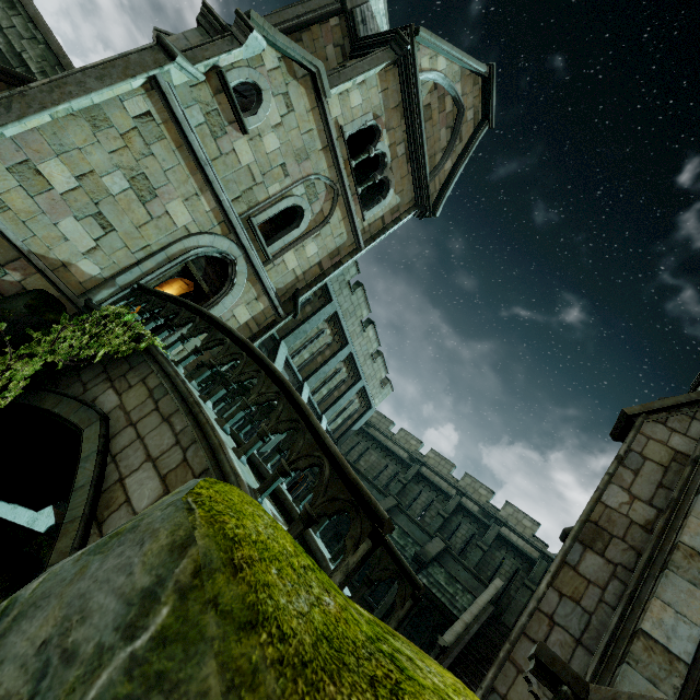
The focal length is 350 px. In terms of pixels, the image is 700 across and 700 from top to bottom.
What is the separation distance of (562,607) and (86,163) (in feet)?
39.6

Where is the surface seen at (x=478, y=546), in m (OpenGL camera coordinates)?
(7.76, -11.85, -21.12)

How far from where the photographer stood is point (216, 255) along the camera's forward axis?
1052 centimetres

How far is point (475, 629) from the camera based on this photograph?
49.7 ft

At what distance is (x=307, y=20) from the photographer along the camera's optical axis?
1195cm

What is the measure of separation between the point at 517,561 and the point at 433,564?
597 centimetres

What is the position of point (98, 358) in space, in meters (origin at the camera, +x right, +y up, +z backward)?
(-4.69, -0.15, -6.54)

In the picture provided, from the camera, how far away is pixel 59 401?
6098 millimetres

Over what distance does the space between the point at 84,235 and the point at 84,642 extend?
10055 mm

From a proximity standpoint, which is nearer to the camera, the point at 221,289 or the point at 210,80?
the point at 210,80

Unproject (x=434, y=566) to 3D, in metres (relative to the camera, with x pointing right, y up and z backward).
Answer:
(4.48, -11.42, -18.50)

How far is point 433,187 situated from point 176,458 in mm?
15425

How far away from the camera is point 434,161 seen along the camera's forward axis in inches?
614

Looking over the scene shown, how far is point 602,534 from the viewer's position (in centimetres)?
529

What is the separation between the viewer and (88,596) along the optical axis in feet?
2.59

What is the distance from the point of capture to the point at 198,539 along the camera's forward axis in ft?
2.83

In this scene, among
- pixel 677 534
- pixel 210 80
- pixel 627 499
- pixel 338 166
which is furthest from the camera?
pixel 338 166

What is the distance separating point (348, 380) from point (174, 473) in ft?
57.3

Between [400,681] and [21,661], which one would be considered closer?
[21,661]

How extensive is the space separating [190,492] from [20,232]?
9697mm

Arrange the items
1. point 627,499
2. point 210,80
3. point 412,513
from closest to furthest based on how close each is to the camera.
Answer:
point 627,499
point 210,80
point 412,513

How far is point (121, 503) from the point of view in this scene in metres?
4.38

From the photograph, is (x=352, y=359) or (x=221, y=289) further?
(x=352, y=359)
